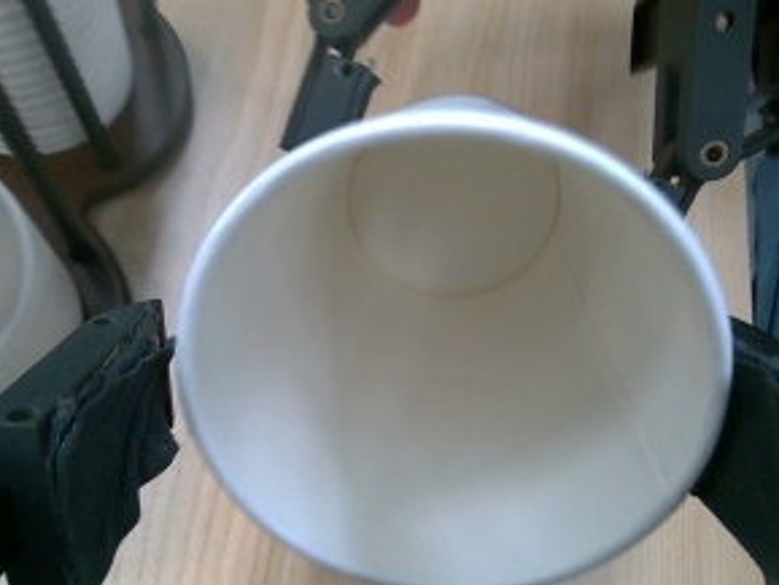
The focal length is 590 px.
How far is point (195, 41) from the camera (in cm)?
25.6
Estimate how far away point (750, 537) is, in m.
0.07
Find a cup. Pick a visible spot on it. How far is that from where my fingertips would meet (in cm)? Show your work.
Where the fingertips would meet: pixel (394, 362), depth ≈ 11.4 cm
Cup: pixel (454, 362), depth ≈ 12.6 cm
Forward = object depth - fingertip depth = 12.6 - 11.4 = 1.2 cm
Right of the fingertips ≈ 1.4 cm
Down from the fingertips ≈ 0.1 cm
Total distance = √(forward² + right² + down²) = √(1.2² + 1.4² + 0.1²) = 1.8 cm
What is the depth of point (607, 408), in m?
0.09
